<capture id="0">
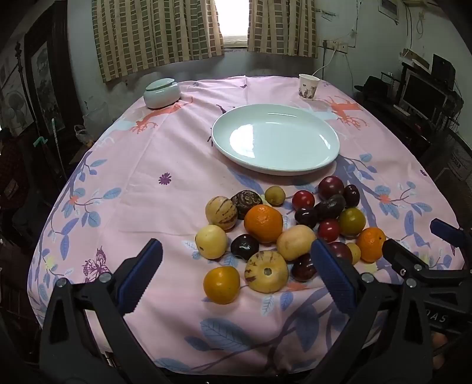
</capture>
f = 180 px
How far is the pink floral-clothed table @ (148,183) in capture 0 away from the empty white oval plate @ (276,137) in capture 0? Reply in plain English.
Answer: Roughly 270 mm.
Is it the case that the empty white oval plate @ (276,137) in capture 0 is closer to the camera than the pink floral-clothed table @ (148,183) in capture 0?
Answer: No
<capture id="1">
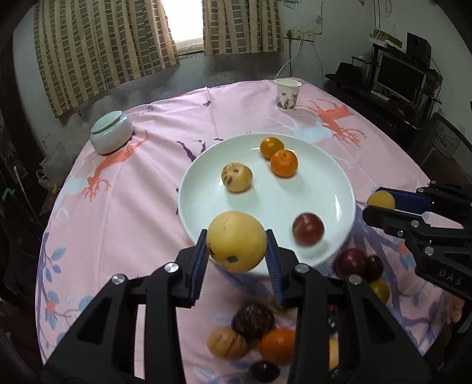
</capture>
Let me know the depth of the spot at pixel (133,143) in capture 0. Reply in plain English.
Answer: The camera is 395 mm from the spot at pixel (133,143) in capture 0.
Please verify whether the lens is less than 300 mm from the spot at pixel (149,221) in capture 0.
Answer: Yes
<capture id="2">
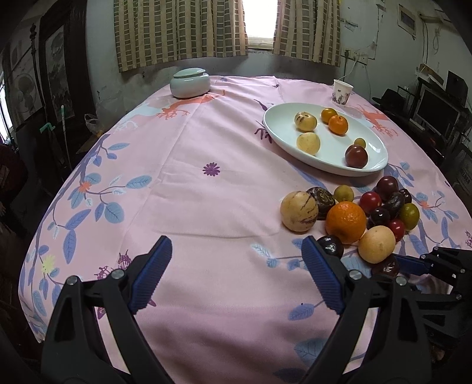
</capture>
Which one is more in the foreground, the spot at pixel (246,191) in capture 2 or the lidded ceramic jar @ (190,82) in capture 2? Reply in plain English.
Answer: Looks like the spot at pixel (246,191) in capture 2.
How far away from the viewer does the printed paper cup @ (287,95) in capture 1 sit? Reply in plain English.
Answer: It's 420 mm away.
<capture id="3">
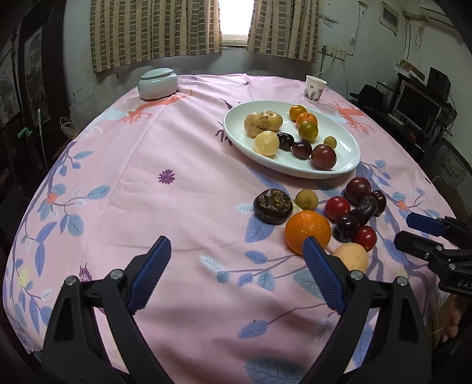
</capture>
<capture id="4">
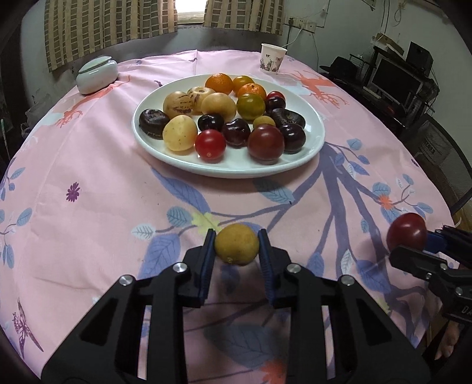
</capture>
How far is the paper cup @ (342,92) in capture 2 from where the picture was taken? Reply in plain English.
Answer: About 455 mm from the camera.
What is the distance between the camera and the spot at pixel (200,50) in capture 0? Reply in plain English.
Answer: The camera is 881 mm from the spot at pixel (200,50) in capture 0.
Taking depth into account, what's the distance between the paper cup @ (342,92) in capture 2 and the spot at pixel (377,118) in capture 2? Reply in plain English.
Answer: ~147 mm
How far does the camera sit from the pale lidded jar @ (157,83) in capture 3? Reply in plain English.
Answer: It's 447 mm away.
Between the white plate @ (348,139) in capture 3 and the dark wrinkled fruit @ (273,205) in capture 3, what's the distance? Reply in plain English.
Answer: Estimated: 248 mm.
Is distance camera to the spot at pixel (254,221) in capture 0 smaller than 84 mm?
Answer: No
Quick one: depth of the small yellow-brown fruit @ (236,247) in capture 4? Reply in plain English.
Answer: It's about 103 mm away.
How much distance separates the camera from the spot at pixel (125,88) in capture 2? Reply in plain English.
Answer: Depth: 1070 mm.
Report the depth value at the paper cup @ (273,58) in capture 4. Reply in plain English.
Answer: It's roughly 388 mm from the lens.
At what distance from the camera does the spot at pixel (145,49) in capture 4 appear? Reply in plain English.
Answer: It's about 768 mm away.
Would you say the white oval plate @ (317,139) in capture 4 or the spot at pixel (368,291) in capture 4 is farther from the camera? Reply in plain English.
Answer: The white oval plate @ (317,139) in capture 4 is the more distant one.
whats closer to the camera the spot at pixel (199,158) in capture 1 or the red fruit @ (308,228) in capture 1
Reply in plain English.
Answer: Closer: the red fruit @ (308,228) in capture 1
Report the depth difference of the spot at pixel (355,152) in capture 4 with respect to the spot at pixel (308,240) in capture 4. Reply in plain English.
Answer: Around 84 mm deeper.
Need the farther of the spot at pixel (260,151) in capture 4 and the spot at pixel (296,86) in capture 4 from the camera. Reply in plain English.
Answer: That would be the spot at pixel (296,86) in capture 4.
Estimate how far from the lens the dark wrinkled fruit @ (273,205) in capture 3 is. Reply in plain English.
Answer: I'd say 191 mm.
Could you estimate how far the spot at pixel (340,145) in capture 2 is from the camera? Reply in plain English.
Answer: Around 307 mm.
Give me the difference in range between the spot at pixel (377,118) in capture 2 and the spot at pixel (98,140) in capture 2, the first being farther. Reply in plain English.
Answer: Just about 106 mm.
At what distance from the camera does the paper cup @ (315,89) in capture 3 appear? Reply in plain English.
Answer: I'd estimate 474 mm.
